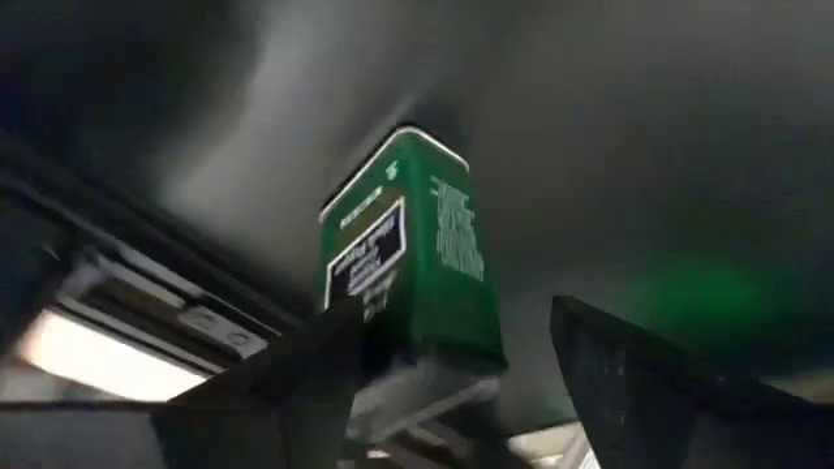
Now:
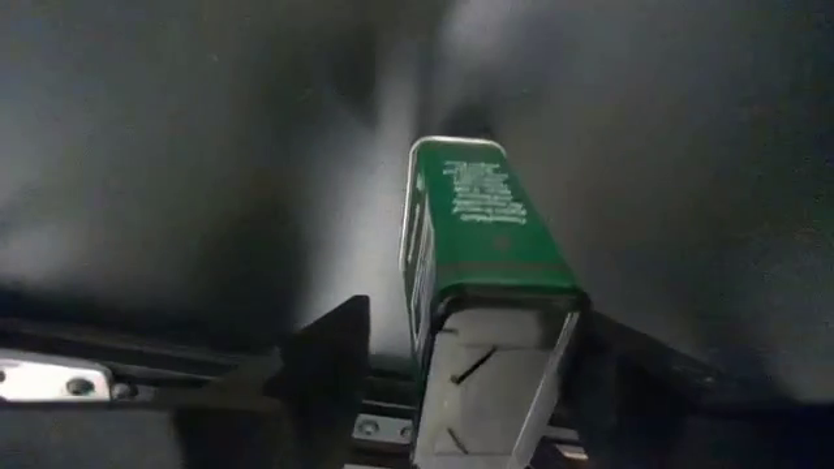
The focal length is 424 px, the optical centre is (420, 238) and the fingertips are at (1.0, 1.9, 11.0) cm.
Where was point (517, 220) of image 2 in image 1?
[479, 278]
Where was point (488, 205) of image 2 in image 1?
[460, 251]
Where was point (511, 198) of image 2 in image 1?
[475, 247]
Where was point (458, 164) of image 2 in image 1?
[440, 184]
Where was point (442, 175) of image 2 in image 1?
[429, 194]
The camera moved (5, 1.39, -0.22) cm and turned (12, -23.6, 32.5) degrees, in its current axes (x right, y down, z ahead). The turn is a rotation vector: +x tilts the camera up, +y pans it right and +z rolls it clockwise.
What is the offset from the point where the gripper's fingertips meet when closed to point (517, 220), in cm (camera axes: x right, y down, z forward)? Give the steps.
In image 1: (479, 278)
Lens distortion: small
Corrected for the turn = (479, 278) rotated by (-12, 23.6, -32.5) degrees = (720, 279)
Shift in x = 720 - 517 = 203 px
Pixels from centre = 720 - 420 = 300 px
Depth = (focal length × move right - pixels from centre × move ahead) / shift = (424 × 5 - 300 × (-0.22)) / 203 = (2120 - (-66)) / 203 = 2186 / 203 = 10.8 cm
Right of the camera = (x - centre x) × depth / focal length = (517 - 420) × 10.8 / 424 = 2.5 cm
Down from the camera = (y - centre y) × depth / focal length = (220 - 238) × 10.8 / 424 = -0.5 cm
Offset = (right, down, depth) - fingertips = (2.5, -0.5, 10.8) - (1.0, 1.9, 11.0) = (1.5, -2.4, -0.2) cm
Would the fingertips close on that exact spot? no
